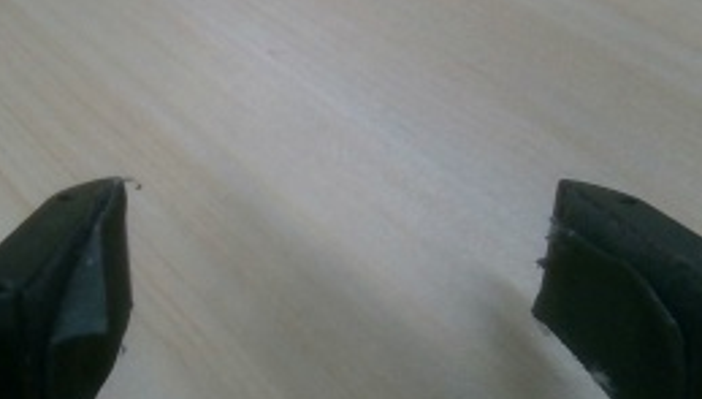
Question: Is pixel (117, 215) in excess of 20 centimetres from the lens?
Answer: Nope.

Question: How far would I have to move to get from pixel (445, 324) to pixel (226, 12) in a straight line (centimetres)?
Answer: 10.0

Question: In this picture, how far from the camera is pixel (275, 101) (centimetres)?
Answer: 14.7

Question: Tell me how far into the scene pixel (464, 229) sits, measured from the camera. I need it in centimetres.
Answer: 13.3

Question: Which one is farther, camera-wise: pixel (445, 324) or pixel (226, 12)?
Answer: pixel (226, 12)

